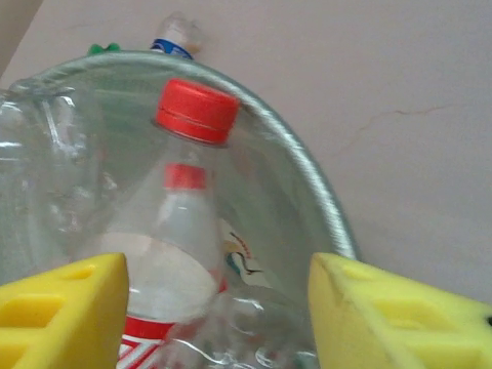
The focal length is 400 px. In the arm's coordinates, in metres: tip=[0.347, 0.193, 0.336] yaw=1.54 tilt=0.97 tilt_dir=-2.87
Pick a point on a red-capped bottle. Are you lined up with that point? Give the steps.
Red-capped bottle: pixel (196, 112)
Where the gripper would land, going straight down: (356, 306)
Offset right in the picture ≈ -0.018 m
Offset up in the picture ≈ 0.057 m
Picture right, in the arm's axes = (cos(yaw), sin(yaw)) = (cos(1.54), sin(1.54)) = (0.031, 1.000)
Picture up, in the arm's axes = (-sin(yaw), cos(yaw)) = (-1.000, 0.031)
Move = offset right × picture right + offset up × picture up = -0.018 × (0.031, 1.000) + 0.057 × (-1.000, 0.031) = (-0.058, -0.016) m
New position = tip + move = (0.347, 0.193) + (-0.058, -0.016) = (0.289, 0.177) m
Length of the move = √((-0.058)² + (-0.016)²) = 0.060 m
Lined up (within 0.02 m)? 0.060 ≥ 0.02, so no
